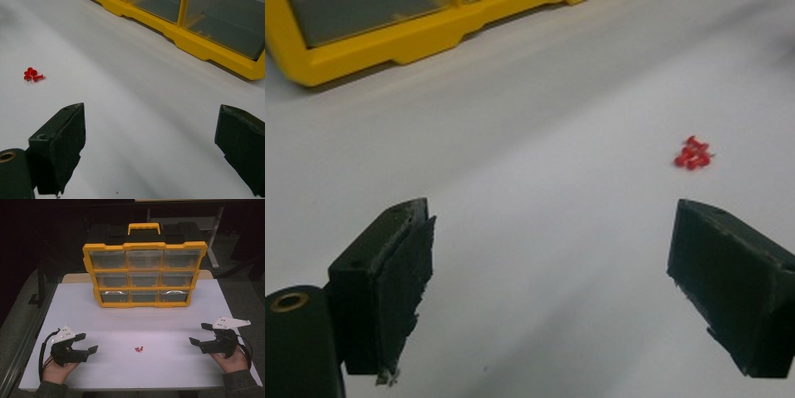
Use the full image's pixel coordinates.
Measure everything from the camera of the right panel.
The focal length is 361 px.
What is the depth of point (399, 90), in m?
0.260
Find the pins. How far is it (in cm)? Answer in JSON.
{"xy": [693, 154], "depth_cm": 24.3}
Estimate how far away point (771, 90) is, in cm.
30.4
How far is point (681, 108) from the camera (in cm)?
27.7
